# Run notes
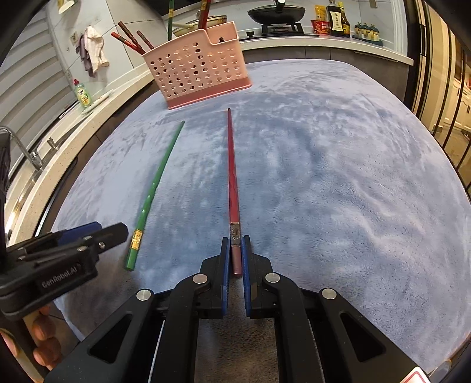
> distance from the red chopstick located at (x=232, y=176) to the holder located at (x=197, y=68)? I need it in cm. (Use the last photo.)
about 25.3 cm
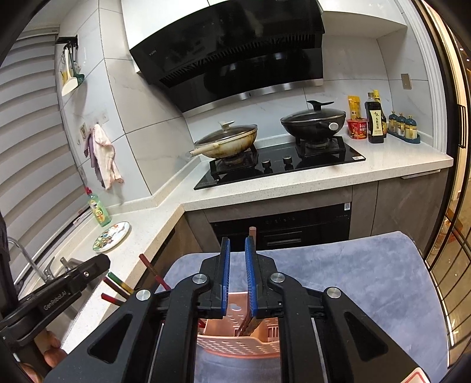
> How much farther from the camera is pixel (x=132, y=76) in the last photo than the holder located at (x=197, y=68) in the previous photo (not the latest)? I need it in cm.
37.1 cm
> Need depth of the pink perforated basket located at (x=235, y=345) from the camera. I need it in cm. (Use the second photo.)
about 17.9 cm
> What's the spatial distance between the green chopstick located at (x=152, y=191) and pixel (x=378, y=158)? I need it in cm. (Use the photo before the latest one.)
about 24.1 cm
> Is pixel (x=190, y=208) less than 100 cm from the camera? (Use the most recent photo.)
yes
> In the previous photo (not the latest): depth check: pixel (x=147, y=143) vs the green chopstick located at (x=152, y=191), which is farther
pixel (x=147, y=143)
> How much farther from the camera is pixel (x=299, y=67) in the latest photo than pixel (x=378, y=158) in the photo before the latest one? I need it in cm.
60.3 cm
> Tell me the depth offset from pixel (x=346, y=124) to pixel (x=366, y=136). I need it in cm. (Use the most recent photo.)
about -13.4 cm
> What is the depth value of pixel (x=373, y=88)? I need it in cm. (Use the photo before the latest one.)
about 23.4 cm
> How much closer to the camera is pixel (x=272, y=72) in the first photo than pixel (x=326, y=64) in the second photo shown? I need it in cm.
43.2 cm
